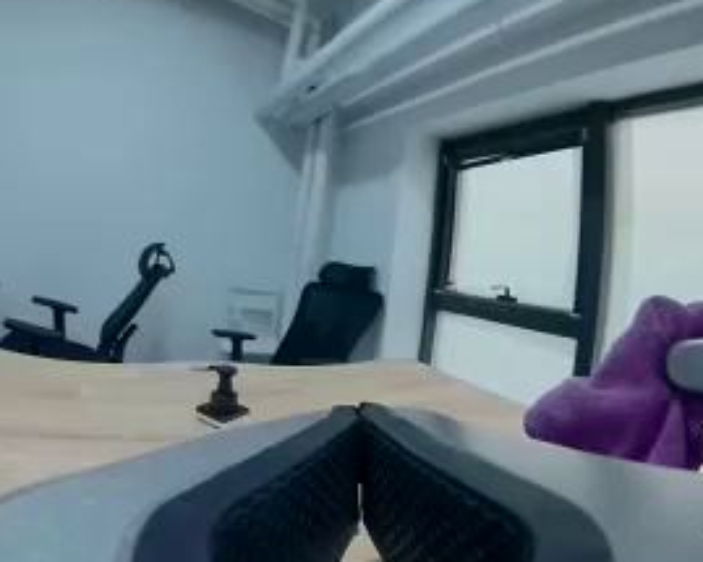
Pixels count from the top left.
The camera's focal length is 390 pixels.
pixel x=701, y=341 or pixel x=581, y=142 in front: pixel x=701, y=341
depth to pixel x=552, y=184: 1.60 meters
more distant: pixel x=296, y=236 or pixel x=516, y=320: pixel x=296, y=236
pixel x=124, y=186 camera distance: 2.18 meters
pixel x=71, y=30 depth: 1.84 meters
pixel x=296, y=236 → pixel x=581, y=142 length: 1.72 meters
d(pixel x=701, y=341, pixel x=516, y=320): 1.67 meters
